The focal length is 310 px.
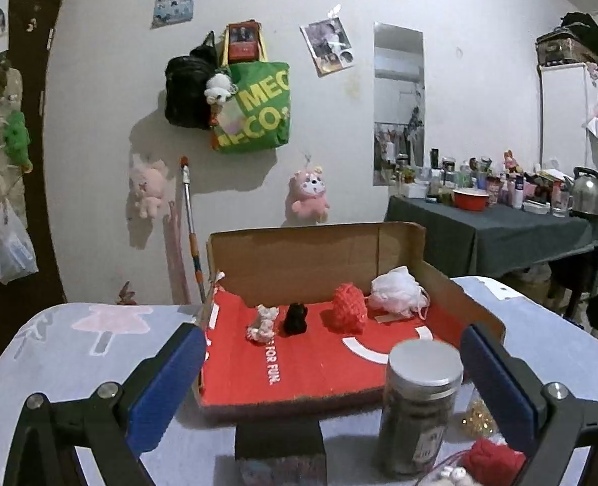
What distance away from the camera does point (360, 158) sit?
1.450 metres

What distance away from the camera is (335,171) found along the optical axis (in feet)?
4.756

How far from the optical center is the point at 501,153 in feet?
5.123

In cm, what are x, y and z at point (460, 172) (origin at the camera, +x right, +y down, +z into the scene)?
(84.7, -37.2, 144.1)

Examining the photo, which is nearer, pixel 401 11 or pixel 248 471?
pixel 248 471

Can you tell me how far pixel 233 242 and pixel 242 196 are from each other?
37.98 inches

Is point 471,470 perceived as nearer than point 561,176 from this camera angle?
Yes

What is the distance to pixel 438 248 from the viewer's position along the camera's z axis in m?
1.109

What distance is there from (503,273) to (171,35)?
1766 millimetres

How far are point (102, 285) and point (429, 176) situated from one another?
1.807 meters

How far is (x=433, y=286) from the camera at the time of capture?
46.7 centimetres

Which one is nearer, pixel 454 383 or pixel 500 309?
pixel 454 383

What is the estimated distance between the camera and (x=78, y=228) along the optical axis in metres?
1.313

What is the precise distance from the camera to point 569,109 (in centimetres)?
125.0

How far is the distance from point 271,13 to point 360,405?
1.555m

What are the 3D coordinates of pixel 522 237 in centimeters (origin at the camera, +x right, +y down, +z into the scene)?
(82.7, -1.8, 93.4)

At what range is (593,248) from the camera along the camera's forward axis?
3.308 ft
